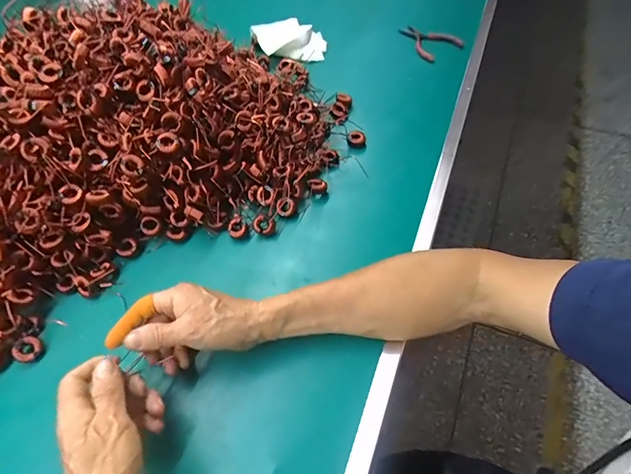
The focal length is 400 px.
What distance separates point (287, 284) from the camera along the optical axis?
1.491 ft

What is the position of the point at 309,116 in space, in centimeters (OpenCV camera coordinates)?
(-0.8, -16.2, 53.8)

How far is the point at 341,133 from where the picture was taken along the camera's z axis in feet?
1.883

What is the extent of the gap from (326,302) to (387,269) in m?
0.067

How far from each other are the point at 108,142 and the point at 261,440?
35.9 centimetres

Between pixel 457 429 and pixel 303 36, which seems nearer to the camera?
pixel 303 36

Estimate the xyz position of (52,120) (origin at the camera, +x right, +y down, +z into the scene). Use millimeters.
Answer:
(-285, -126, 434)

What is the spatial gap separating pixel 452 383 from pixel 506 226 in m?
0.570

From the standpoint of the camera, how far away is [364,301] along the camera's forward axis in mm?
388

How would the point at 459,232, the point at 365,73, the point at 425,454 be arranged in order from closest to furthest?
the point at 425,454 < the point at 365,73 < the point at 459,232

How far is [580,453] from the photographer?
3.086 feet

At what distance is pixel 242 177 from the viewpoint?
52.7 centimetres

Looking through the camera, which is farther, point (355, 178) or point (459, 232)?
point (459, 232)

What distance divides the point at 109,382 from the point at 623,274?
40.8 centimetres

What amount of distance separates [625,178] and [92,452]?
172.6 centimetres

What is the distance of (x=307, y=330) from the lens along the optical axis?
39.2cm

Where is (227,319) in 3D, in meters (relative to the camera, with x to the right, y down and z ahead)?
(-0.082, 0.077, 0.373)

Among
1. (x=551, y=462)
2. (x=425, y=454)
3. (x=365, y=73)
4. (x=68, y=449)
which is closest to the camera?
(x=68, y=449)

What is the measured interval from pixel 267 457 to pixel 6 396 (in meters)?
0.279

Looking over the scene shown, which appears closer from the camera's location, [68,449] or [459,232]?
[68,449]

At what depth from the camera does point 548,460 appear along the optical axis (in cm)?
94.4

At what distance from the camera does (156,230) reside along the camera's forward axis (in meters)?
0.498

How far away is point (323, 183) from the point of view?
1.733ft
